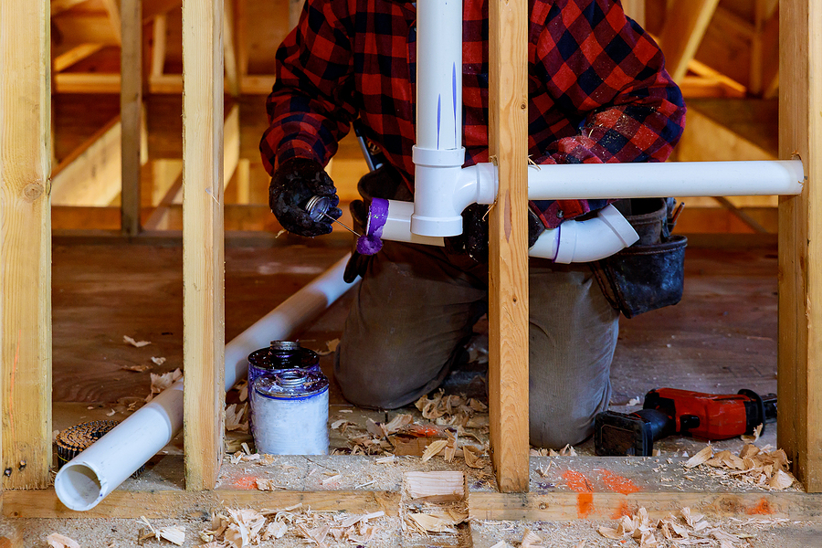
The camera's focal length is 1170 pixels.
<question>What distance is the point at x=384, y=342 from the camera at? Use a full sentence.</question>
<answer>Relative to the camera, the point at x=384, y=342 sits at a depth of 1.85 m.</answer>
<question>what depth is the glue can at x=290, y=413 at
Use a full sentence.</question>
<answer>The camera is separated from the glue can at x=290, y=413 by 1.48 m.</answer>
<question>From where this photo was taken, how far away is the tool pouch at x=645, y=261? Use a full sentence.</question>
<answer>The camera is separated from the tool pouch at x=645, y=261 by 1.73 m.</answer>
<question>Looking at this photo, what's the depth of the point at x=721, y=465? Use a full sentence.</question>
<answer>In this image, the depth of the point at x=721, y=465 is roughly 1.43 m.</answer>
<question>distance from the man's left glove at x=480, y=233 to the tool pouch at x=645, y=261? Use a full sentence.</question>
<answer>Going straight from the man's left glove at x=480, y=233 to the tool pouch at x=645, y=261 covers 0.35 m.</answer>
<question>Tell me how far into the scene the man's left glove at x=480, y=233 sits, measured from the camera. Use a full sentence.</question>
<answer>The distance from the camera to the man's left glove at x=480, y=233 is 1.50 m.</answer>
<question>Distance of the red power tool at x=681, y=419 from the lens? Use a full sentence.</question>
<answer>The camera sees the red power tool at x=681, y=419 at a depth of 1.65 m.</answer>
